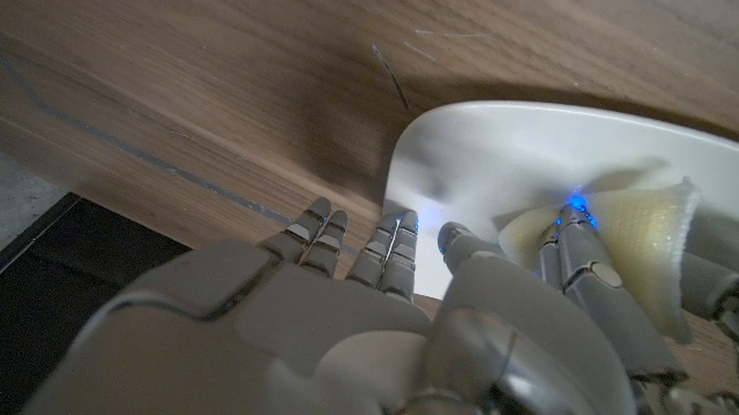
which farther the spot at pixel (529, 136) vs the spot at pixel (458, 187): The spot at pixel (458, 187).
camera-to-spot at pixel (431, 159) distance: 4.9 inches.
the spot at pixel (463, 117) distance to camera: 4.3 inches.
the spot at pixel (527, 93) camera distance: 4.3 inches.
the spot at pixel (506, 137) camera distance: 4.3 inches.
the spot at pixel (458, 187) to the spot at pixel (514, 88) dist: 1.8 inches.
